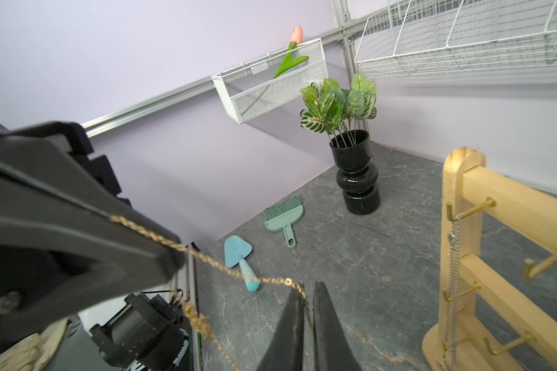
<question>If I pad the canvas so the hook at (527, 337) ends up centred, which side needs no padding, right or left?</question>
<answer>left</answer>
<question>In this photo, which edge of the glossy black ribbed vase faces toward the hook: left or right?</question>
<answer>right</answer>
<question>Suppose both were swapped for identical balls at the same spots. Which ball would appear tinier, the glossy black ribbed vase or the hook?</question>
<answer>the glossy black ribbed vase</answer>
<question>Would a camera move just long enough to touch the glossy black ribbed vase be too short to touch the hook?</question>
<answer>no</answer>
